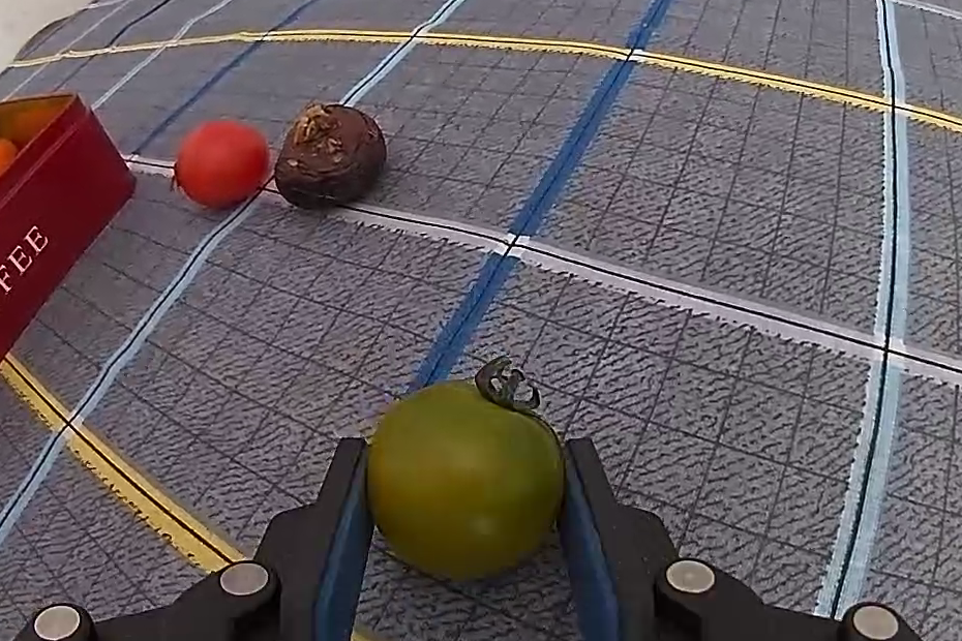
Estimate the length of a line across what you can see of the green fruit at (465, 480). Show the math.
Actual span ≈ 3.5 cm
Opposite edges: (422, 389), (507, 567)
Apparent span = √((507 - 422)² + (567 - 389)²) = 197 px
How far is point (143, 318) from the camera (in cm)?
19.4
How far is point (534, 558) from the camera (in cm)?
11.9
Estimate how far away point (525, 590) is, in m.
0.115
